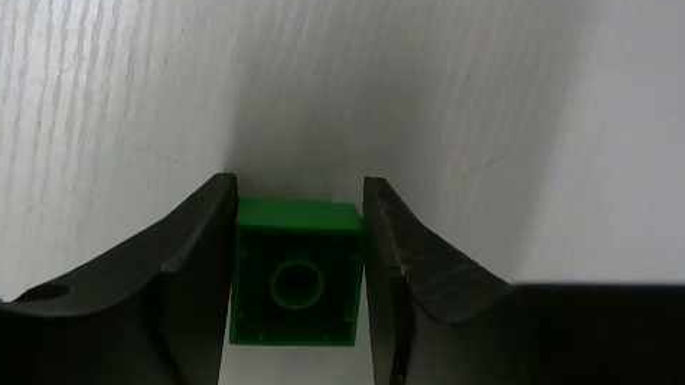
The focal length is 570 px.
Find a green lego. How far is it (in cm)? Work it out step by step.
Location: (297, 271)
Opposite edges: (293, 344), (301, 203)
Size in pixels = sqrt((301 - 293)**2 + (344 - 203)**2) = 141 px
Actual size ~ 3.4 cm
Depth = focal length * actual size / size in pixels = 570 * 3.4 / 141 = 13.7 cm
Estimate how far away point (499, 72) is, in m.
0.154
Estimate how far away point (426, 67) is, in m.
0.151
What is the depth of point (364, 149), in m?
0.154
